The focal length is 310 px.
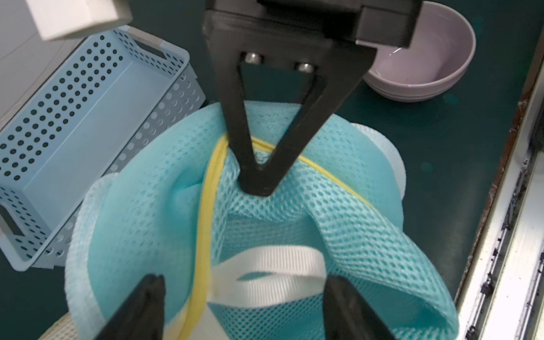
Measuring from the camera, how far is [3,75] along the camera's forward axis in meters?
0.516

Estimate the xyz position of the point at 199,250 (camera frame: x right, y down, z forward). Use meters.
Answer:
(-0.032, 0.031, 0.135)

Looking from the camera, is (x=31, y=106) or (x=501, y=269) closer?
(x=501, y=269)

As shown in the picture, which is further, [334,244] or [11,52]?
[11,52]

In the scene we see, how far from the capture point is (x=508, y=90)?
1.162 ft

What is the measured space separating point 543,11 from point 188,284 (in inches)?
19.23

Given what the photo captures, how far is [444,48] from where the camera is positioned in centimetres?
35.0

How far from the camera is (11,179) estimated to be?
0.431m

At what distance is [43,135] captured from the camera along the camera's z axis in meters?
0.443

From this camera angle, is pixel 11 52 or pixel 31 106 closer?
pixel 31 106

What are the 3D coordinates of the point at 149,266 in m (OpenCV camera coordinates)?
(-0.050, 0.036, 0.126)

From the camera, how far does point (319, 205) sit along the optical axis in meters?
0.141

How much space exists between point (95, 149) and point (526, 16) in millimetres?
602

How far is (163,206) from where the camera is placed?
0.129m

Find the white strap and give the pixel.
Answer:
(266, 268)

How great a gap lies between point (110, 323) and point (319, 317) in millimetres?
98

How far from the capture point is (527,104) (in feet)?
1.130

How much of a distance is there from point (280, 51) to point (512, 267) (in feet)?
0.995
